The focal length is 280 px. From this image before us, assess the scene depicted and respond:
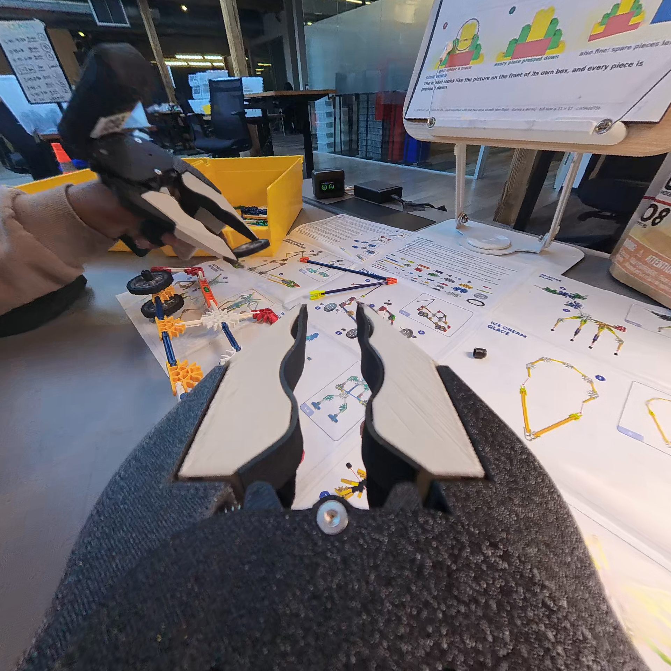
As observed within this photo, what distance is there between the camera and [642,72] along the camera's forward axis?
0.805ft

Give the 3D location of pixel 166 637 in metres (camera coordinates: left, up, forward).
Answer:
(0.023, -0.042, 0.039)

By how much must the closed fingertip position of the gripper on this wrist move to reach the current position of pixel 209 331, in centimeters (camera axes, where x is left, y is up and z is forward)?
(14.0, -1.0, 16.0)

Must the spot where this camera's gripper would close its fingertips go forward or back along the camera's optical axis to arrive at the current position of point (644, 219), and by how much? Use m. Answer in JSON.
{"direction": "forward", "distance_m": 0.190}

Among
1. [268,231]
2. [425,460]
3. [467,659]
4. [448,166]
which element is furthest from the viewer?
[448,166]

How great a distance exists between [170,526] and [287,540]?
0.078ft

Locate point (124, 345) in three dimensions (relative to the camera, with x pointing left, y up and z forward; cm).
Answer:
(22.5, -1.1, 30.0)

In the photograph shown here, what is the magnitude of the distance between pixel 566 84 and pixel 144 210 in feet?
1.43

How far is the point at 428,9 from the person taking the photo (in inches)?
136.36

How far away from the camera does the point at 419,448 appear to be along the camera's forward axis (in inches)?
2.68

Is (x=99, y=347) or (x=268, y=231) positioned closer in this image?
(x=99, y=347)

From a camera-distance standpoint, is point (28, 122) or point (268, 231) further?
point (28, 122)

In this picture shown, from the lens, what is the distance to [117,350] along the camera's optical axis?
295 millimetres

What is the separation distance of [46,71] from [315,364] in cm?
245.0

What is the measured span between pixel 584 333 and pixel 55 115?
10.815 ft

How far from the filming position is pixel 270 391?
3.30 inches

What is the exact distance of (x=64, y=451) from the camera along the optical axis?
0.687ft

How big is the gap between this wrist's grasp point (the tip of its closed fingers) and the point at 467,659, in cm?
13.0

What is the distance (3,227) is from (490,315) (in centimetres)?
51.2

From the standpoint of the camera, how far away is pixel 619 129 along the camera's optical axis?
25.7 cm

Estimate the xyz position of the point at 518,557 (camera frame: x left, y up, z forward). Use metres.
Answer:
(-0.030, -0.037, 0.047)

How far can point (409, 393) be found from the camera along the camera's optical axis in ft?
0.27

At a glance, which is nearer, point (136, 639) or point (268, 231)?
point (136, 639)

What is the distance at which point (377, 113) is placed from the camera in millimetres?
4624

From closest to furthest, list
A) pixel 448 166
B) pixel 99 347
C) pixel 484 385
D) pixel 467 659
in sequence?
1. pixel 467 659
2. pixel 484 385
3. pixel 99 347
4. pixel 448 166

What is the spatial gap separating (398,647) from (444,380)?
63 millimetres

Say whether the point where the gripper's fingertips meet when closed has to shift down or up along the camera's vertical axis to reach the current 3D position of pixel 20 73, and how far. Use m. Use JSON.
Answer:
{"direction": "up", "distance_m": 1.382}
